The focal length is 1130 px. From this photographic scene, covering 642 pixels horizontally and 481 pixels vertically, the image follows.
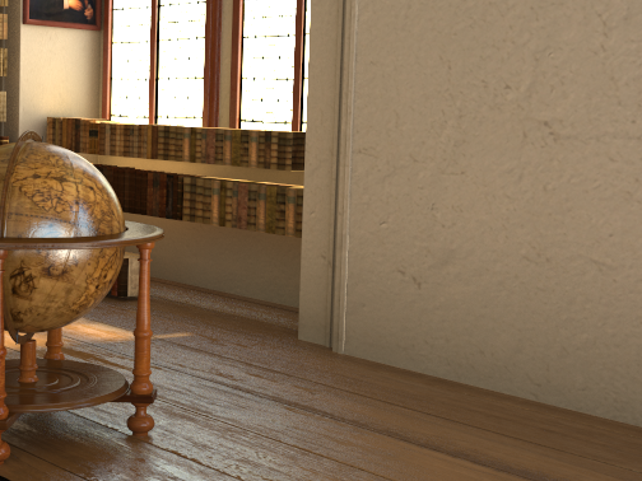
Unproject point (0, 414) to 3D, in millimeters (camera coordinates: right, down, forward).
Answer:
(-1378, 748, 4806)

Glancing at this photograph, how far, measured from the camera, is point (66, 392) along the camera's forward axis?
204 inches

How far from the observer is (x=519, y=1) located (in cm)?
639

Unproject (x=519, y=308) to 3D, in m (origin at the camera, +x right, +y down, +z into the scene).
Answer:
(1.12, 0.39, 6.50)

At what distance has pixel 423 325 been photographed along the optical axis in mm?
6996

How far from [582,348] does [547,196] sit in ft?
2.78

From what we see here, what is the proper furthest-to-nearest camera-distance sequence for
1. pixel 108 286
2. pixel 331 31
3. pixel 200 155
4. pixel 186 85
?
pixel 186 85 → pixel 200 155 → pixel 331 31 → pixel 108 286

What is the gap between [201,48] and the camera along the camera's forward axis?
989 centimetres

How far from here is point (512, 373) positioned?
655cm

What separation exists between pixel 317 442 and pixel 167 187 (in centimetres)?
431

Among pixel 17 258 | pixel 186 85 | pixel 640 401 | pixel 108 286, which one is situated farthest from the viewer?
pixel 186 85

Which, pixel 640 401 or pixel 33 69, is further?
pixel 33 69

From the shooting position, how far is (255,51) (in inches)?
370

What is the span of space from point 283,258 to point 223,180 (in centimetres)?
86

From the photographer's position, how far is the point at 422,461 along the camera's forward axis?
521 cm

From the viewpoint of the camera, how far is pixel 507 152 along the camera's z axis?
6.50m

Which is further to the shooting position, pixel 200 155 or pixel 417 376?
pixel 200 155

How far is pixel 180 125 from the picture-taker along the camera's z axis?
10.2 meters

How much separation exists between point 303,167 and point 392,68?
66.6 inches

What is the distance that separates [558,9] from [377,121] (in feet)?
4.70

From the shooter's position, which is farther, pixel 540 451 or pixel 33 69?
pixel 33 69

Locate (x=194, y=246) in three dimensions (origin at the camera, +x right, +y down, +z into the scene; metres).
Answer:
(-1.14, 0.05, 10.12)

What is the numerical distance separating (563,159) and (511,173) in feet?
1.14
